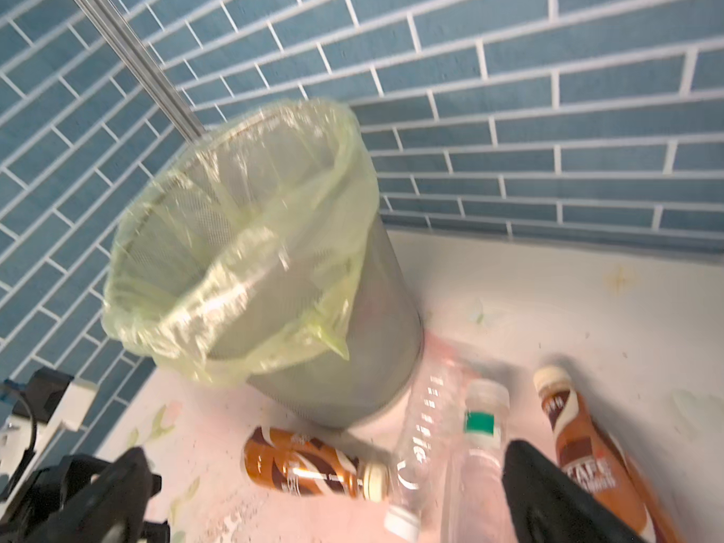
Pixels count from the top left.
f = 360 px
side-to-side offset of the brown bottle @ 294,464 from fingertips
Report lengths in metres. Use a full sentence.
The lateral move that lines the hand up with the brown bottle @ 294,464 is 0.027 m left.
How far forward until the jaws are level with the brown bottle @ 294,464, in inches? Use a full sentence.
Along where the gripper points, the separation between its tips and the brown bottle @ 294,464 is 7.7 in.
